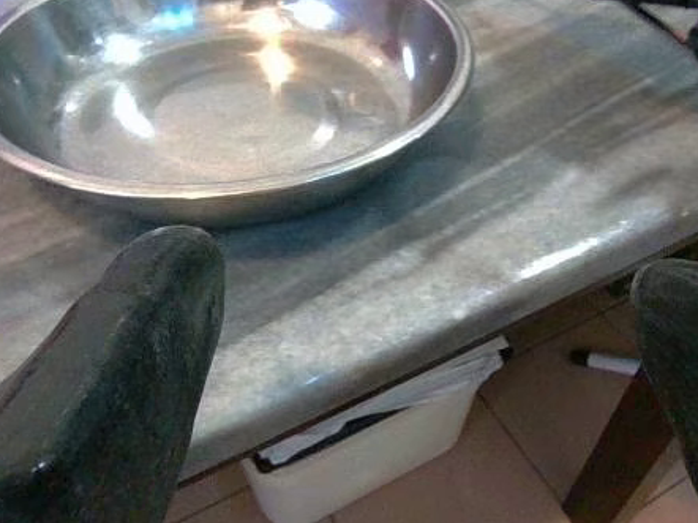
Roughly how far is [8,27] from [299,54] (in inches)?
3.94

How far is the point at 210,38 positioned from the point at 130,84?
37mm

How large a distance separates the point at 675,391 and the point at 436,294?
9.4 cm

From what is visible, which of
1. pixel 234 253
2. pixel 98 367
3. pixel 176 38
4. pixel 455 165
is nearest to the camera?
pixel 98 367

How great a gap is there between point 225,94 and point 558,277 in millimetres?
141

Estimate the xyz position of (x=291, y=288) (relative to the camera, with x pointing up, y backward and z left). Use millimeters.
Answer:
(-7, -180, 15)

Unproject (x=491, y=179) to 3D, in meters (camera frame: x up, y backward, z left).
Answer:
(0.027, -0.210, -0.047)

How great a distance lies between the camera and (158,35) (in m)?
0.25

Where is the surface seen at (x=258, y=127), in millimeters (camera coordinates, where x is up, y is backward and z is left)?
(48, -235, 32)

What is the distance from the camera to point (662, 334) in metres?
0.09

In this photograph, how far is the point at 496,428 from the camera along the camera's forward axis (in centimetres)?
94.6

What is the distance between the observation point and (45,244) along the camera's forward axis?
0.19 metres

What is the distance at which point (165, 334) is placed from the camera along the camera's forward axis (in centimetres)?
7.7

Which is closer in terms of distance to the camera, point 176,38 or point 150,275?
point 150,275

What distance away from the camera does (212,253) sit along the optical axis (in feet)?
0.32

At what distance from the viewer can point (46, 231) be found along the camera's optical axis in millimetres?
196

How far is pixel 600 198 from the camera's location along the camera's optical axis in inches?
7.98

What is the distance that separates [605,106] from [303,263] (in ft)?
0.44

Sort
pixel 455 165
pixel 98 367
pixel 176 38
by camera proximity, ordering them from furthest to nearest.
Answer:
1. pixel 176 38
2. pixel 455 165
3. pixel 98 367

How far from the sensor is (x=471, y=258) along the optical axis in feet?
0.61

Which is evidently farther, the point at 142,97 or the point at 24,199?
the point at 142,97
